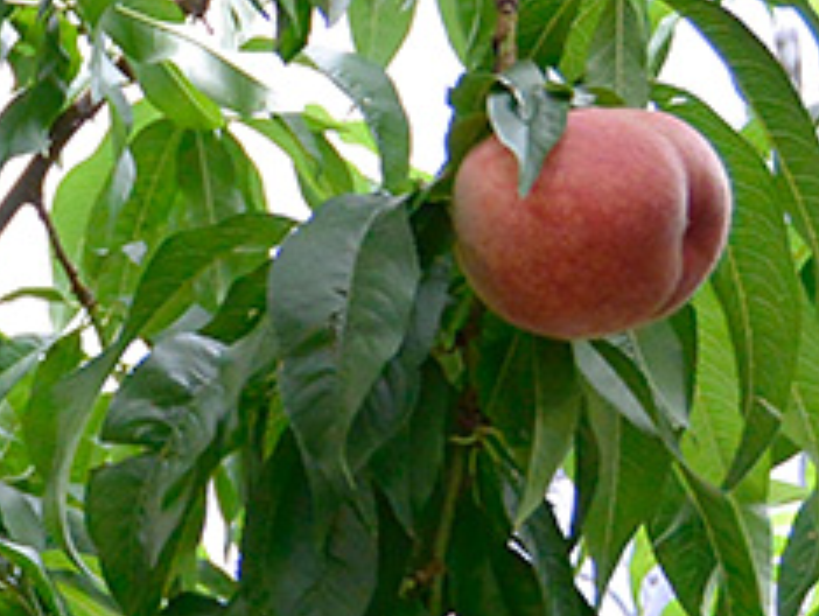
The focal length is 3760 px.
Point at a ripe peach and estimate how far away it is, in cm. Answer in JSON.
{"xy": [593, 225], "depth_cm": 97.2}
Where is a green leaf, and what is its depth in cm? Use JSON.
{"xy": [803, 183], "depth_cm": 106.9}
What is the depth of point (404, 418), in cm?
100.5
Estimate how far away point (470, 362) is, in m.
1.063
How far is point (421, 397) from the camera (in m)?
1.029
